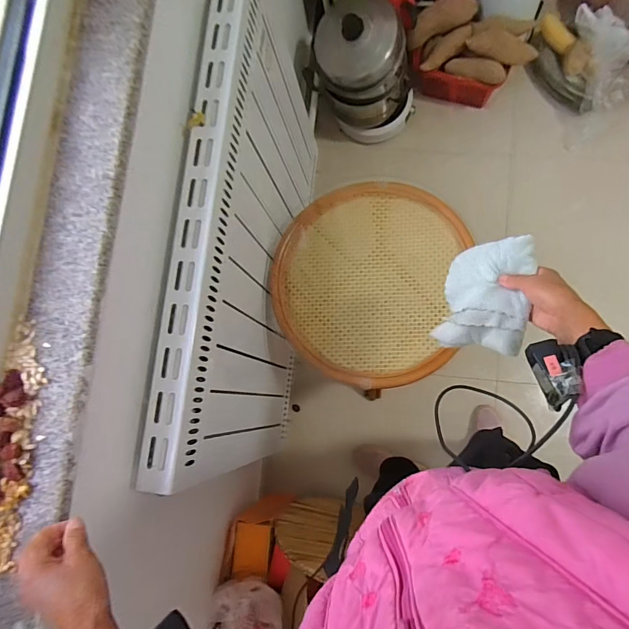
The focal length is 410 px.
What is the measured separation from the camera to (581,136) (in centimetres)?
132.2

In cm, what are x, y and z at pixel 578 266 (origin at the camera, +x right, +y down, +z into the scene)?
(104.2, -17.7, 154.3)

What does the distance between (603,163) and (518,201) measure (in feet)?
0.95

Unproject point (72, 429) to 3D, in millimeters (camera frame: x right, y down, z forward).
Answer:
(-301, 151, 541)

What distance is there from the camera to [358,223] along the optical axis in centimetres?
95.9

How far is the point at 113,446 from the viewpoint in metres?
0.64

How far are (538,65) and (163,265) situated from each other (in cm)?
141.9

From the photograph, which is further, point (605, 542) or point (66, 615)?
point (66, 615)

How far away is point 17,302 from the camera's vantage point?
583 millimetres

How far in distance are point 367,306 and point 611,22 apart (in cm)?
121.4

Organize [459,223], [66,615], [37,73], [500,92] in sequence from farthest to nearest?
[500,92] > [459,223] > [37,73] > [66,615]

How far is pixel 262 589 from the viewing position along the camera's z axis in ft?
3.13

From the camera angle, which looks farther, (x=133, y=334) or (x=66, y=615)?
(x=133, y=334)

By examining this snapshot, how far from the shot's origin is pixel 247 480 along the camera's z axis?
1144mm

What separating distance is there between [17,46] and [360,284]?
0.65m

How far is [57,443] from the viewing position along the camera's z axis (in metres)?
0.54

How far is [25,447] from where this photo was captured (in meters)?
0.54

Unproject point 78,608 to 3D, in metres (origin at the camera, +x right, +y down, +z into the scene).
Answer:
(-0.217, 0.277, 0.383)

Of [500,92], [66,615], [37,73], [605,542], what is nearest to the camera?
[605,542]

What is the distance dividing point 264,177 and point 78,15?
371 millimetres

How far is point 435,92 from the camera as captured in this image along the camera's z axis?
1432mm

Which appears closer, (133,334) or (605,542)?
(605,542)

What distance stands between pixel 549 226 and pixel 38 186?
1.61 m
